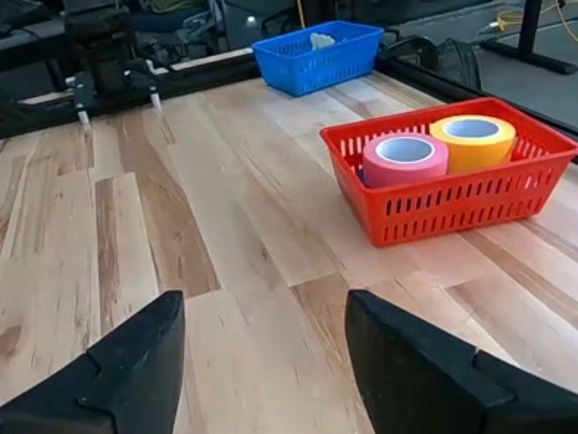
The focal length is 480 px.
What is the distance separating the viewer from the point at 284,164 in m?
0.491

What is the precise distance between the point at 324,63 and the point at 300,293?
0.423 metres

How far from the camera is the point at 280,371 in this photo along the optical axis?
0.898 feet

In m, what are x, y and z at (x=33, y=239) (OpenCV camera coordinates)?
(-0.236, 0.020, 0.414)

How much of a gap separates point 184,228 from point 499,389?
0.360 m

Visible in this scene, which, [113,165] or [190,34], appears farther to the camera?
[190,34]

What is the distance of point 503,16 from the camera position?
385.9 centimetres

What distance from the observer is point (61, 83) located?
3.403 ft

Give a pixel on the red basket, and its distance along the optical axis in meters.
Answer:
(453, 203), 0.352 meters

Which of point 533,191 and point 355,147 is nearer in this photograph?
point 533,191

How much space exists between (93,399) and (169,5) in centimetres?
351.3

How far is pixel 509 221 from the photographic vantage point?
378 mm

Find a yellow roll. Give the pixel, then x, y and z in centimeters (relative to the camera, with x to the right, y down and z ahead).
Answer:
[471,137], at (13.7, -6.0, 38.8)

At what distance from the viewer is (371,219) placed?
13.64 inches

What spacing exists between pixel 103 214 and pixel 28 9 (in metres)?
0.921

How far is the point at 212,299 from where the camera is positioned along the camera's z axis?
32.9 cm

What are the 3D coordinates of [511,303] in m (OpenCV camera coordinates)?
(0.133, 0.053, 0.308)

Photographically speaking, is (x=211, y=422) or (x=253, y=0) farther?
(x=253, y=0)

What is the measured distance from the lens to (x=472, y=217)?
1.199 feet

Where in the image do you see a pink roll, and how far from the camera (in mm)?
[405,153], 374 mm
